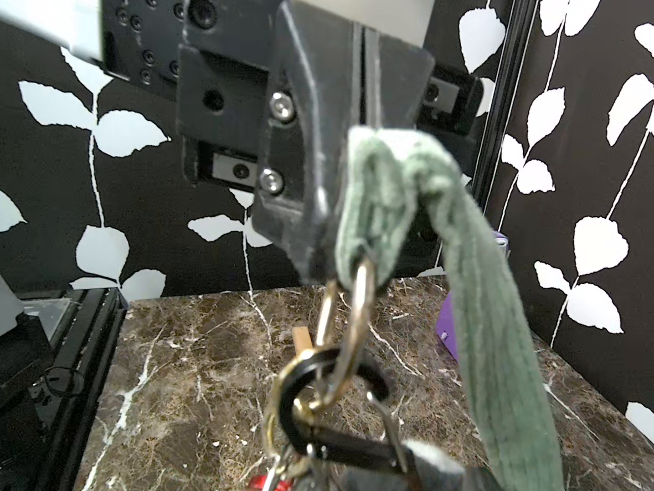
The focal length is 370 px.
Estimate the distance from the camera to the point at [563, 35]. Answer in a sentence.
It's about 0.594 m away.
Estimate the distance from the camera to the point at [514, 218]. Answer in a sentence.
It's about 0.718 m away.
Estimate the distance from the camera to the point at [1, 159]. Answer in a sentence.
It's about 0.636 m away.
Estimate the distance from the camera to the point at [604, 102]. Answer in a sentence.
It's about 0.521 m away.
